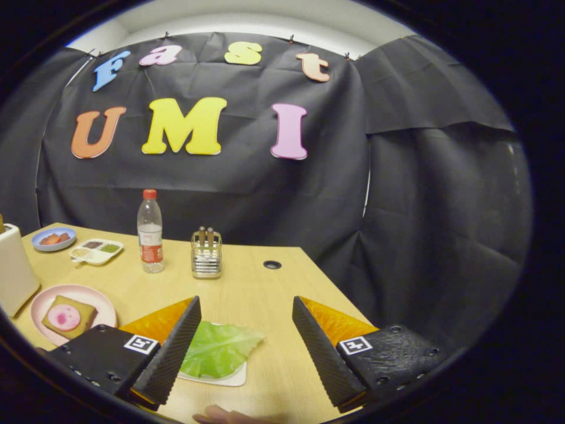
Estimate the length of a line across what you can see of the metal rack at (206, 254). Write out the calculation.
Real span: about 7.5 cm
Opposite edges: (191, 252), (221, 252)
Span in pixels = 221 - 191 = 30 px
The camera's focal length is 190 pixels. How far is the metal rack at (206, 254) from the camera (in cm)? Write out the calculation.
Depth = focal length * real span / span in pixels = 190 * 7.5 / 30 = 47.5 cm
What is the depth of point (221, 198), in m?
0.792
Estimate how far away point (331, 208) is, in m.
0.845
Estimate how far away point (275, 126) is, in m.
0.757
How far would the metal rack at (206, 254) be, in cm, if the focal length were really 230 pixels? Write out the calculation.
Depth = focal length * real span / span in pixels = 230 * 7.5 / 30 = 57.5 cm
